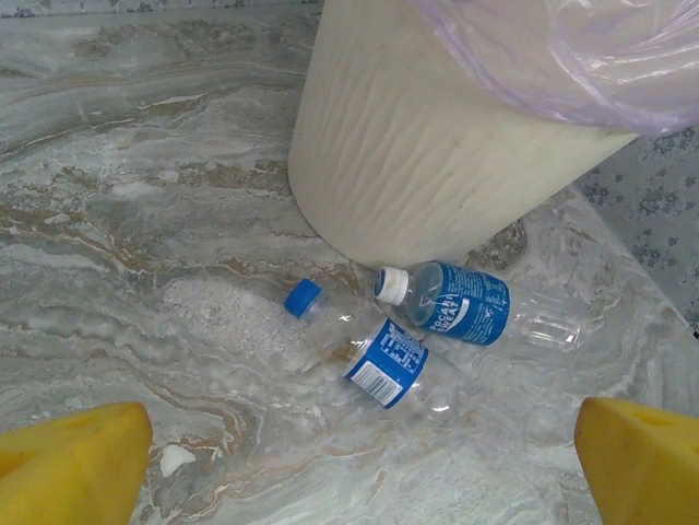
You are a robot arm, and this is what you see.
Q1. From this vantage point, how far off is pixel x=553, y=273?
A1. 0.502 m

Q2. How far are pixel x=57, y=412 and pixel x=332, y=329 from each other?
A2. 0.200 m

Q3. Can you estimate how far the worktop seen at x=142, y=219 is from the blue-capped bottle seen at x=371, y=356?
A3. 0.220 m

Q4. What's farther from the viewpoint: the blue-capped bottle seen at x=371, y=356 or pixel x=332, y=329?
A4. pixel x=332, y=329

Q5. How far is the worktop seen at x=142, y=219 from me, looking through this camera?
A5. 0.355 m

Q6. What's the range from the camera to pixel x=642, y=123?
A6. 0.203 m

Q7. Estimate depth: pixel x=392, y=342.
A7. 0.319 m

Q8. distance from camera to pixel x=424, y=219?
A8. 0.317 m

